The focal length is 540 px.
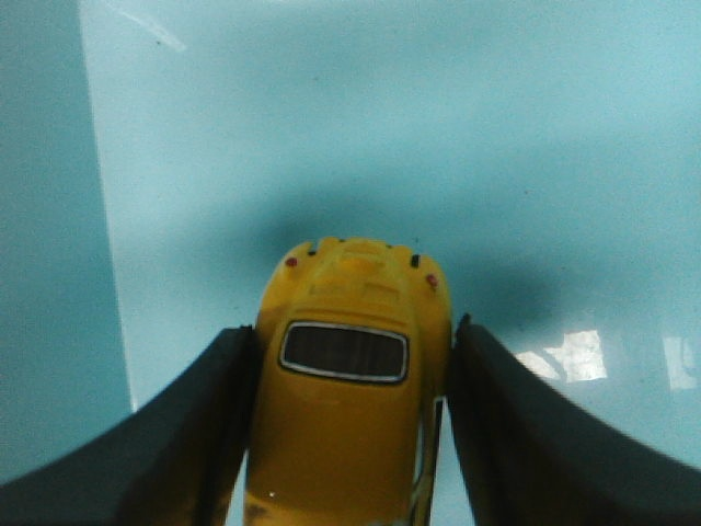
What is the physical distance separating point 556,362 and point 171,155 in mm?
157

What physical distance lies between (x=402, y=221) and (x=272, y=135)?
0.058 metres

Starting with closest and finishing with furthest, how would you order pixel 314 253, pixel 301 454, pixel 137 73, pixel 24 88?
1. pixel 301 454
2. pixel 314 253
3. pixel 24 88
4. pixel 137 73

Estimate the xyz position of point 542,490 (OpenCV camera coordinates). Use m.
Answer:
(0.026, 0.035, 0.074)

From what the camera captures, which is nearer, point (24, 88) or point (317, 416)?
point (317, 416)

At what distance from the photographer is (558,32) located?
0.602 feet

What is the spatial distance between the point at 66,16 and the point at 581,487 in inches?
8.57

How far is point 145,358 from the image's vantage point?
20.3 cm

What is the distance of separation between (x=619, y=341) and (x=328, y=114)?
127 mm

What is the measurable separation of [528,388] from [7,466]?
139 mm

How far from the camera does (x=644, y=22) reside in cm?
17.9

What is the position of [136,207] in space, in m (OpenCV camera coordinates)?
(-0.082, -0.012, 0.205)

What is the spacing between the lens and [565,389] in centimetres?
18.3

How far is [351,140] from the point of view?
19.4 cm

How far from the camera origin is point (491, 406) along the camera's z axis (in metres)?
0.095

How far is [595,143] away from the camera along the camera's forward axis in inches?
7.15

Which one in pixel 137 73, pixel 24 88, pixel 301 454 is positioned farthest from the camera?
pixel 137 73

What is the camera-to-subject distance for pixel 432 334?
0.119 m

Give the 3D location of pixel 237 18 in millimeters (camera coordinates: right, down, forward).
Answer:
(-42, -82, 200)

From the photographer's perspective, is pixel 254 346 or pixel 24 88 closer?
pixel 254 346

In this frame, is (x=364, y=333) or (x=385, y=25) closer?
(x=364, y=333)

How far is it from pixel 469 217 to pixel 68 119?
14.5 centimetres

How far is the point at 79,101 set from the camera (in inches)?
7.80
